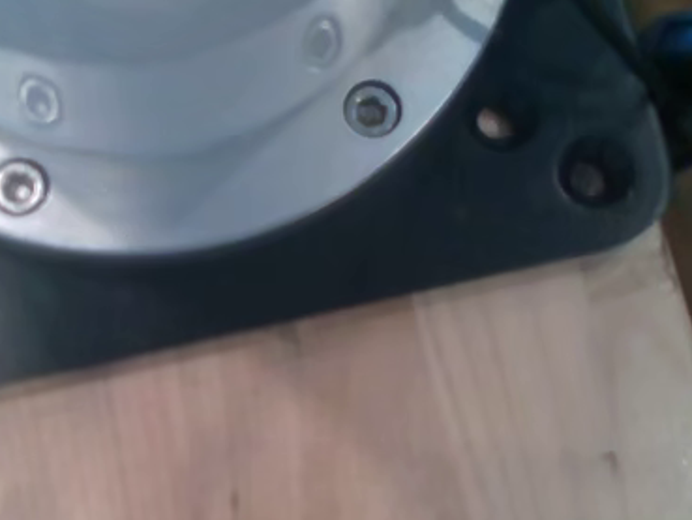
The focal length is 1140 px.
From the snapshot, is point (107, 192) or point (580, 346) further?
point (580, 346)

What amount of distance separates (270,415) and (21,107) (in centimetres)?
7.6

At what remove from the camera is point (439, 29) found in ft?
0.52

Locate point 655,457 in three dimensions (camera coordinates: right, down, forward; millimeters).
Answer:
(48, 31, 183)

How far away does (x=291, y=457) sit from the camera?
0.18 metres

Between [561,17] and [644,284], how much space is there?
44 millimetres

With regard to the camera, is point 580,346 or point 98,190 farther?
point 580,346

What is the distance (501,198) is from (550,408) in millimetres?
34

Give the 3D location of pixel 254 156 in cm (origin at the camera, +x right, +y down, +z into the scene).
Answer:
(-1.2, -1.3, 14.8)

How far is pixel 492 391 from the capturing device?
18.3 centimetres

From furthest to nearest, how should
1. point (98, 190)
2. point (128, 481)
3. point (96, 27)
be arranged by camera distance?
point (128, 481), point (98, 190), point (96, 27)

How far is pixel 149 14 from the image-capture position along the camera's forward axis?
0.10m

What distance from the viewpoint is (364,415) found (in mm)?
180

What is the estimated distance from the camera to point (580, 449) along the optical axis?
18.2 cm

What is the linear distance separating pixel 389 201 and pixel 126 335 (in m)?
0.04

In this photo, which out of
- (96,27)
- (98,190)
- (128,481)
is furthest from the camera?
(128,481)

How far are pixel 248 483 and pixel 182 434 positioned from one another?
13 mm

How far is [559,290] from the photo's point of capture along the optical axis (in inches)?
7.32

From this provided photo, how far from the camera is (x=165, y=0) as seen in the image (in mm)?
95

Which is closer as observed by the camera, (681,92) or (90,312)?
(90,312)

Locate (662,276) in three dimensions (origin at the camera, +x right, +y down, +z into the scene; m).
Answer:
(0.050, 0.003, 0.188)

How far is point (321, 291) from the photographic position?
0.17 metres

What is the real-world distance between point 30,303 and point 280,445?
0.146ft
